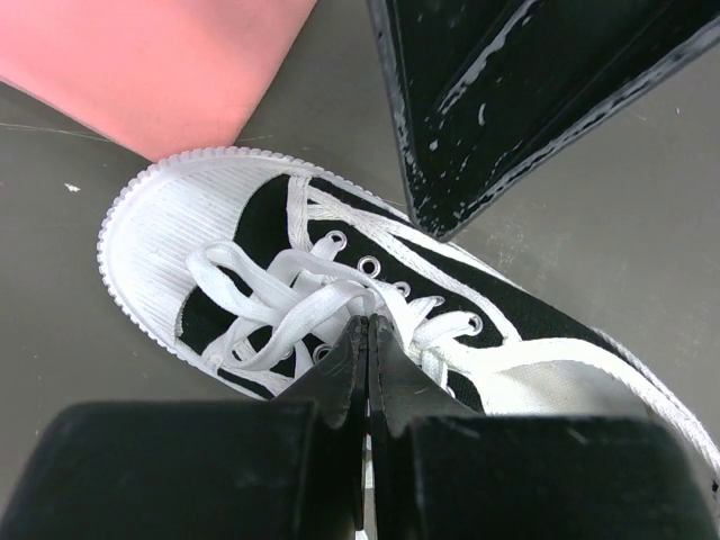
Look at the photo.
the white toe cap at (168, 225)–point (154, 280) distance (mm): 21
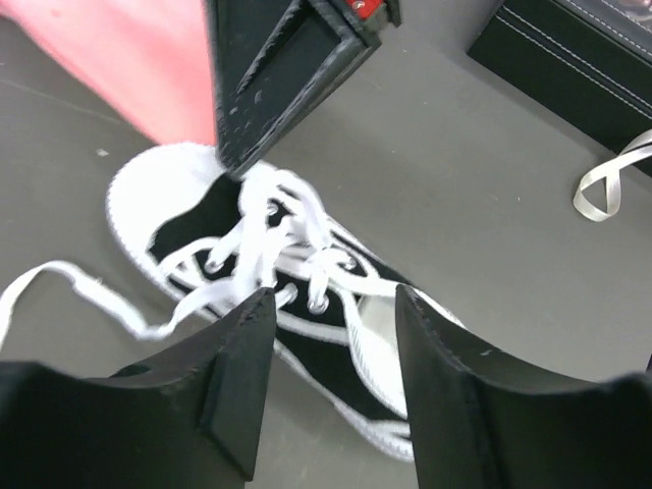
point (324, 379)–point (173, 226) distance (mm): 112
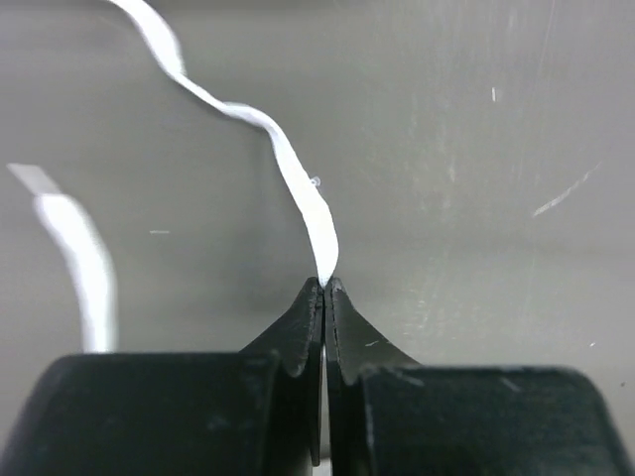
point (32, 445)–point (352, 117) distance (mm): 146
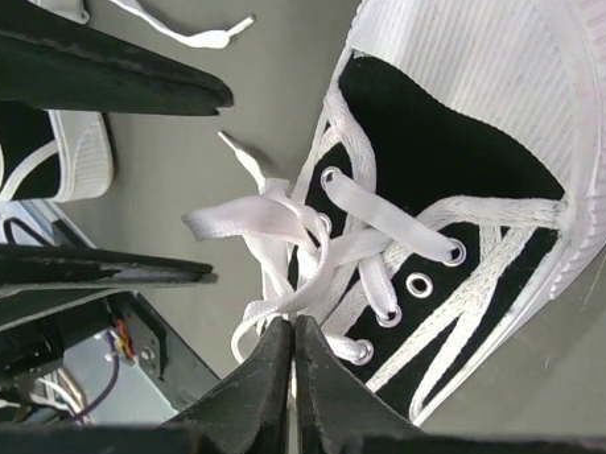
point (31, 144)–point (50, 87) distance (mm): 255
